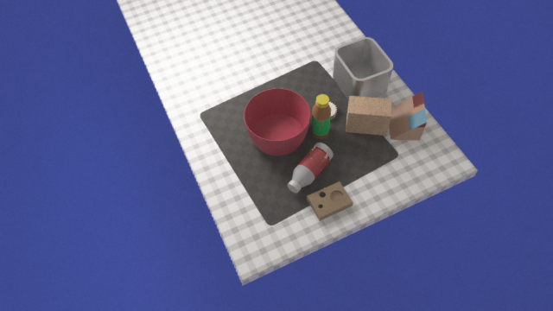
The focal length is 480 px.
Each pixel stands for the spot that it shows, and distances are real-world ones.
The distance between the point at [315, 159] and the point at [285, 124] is 0.159 m.
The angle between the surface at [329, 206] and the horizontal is 2°.
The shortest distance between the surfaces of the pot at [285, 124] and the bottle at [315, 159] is 0.031 m.
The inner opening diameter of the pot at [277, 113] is 0.156 m.
